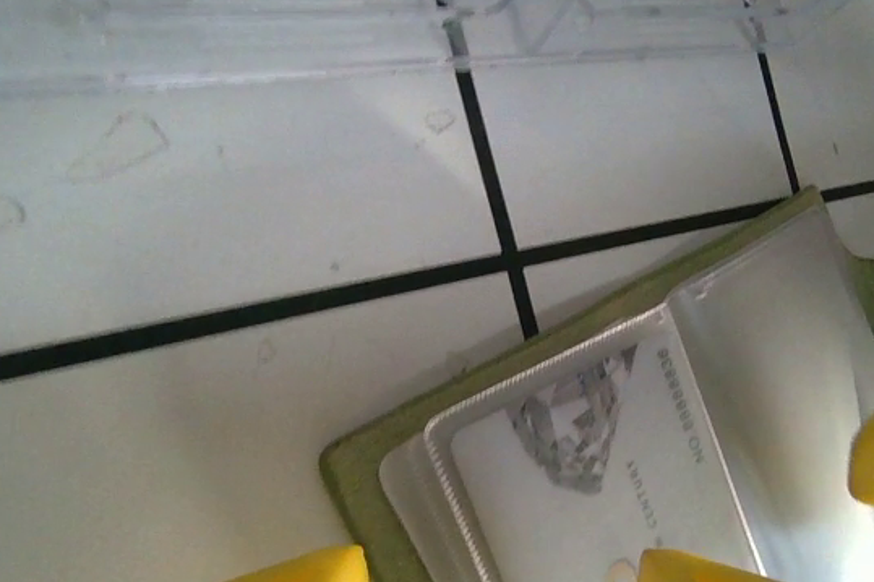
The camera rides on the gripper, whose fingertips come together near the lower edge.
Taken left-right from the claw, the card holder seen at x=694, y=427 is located 4.2 centimeters to the right.
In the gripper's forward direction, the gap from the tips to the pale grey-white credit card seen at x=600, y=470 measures 3.2 centimeters.
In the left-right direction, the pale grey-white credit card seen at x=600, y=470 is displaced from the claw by 2.0 centimeters to the right.
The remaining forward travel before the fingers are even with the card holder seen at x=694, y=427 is 4.8 centimeters.
